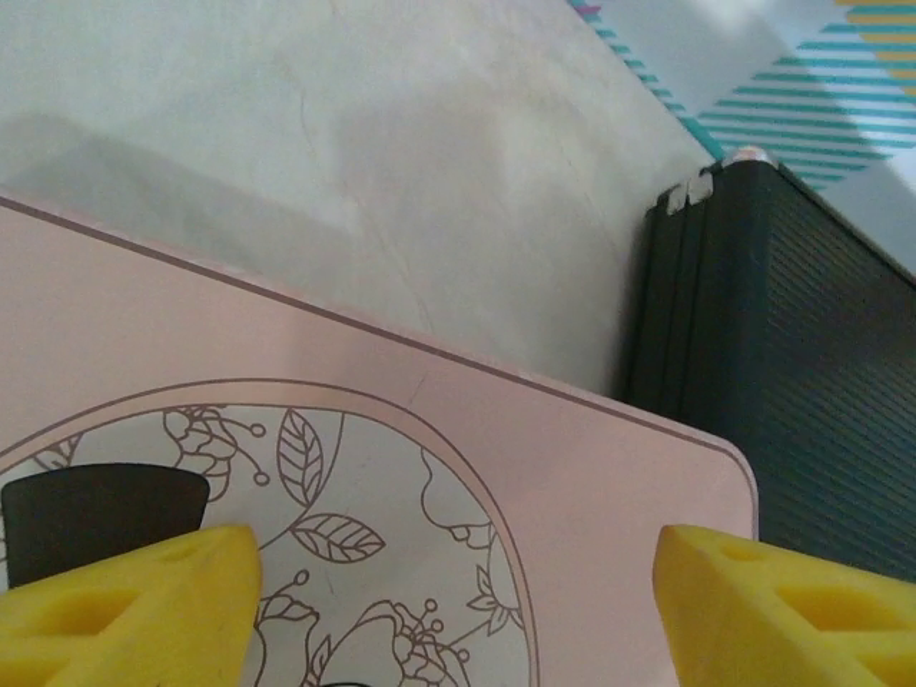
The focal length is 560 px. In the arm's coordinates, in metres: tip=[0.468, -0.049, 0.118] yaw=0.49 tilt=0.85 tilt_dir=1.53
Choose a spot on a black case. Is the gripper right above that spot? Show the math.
Black case: pixel (775, 342)
Spot straight below the gripper: (398, 547)
Error right in the image: about 0.153 m
Error up in the image: about 0.062 m
Image right, in the arm's axes = (cos(yaw), sin(yaw)) = (cos(0.49), sin(0.49)) = (0.882, 0.471)
Image up, in the arm's axes = (-sin(yaw), cos(yaw)) = (-0.471, 0.882)
Move = error right * image right + error up * image up = 0.153 * (0.882, 0.471) + 0.062 * (-0.471, 0.882) = (0.106, 0.127) m
Goal = tip + move = (0.468, -0.049) + (0.106, 0.127) = (0.574, 0.078) m
Distance to move = sqrt(0.106^2 + 0.127^2) = 0.165 m
Lined up (within 0.02 m)? 0.165 >= 0.02, so no
